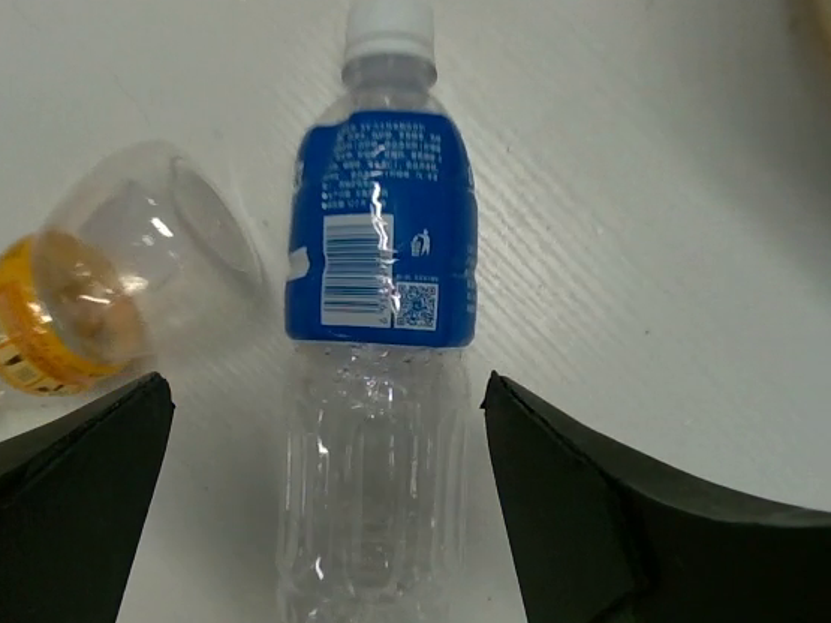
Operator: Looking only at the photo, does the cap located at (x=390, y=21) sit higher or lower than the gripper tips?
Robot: In the photo, the cap located at (x=390, y=21) appears higher than the gripper tips.
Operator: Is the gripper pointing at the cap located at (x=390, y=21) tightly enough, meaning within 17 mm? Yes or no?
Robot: no
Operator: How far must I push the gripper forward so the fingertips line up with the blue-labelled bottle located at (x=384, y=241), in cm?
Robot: Around 4.7 cm forward.
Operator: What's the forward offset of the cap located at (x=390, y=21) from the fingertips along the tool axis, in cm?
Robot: 13.6 cm along the approach axis.
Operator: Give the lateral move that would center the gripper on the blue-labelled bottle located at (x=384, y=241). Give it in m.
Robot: Roughly 0.015 m to the right for the blue-labelled bottle located at (x=384, y=241).
